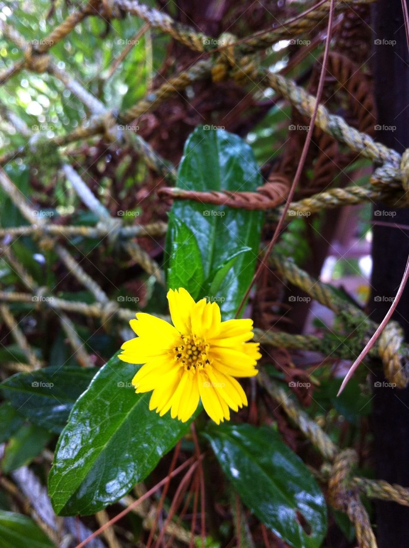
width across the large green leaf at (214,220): 1.0 in
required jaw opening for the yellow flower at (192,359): 1.1 in
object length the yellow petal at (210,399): 0.4 in
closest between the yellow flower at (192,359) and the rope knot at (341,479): the yellow flower
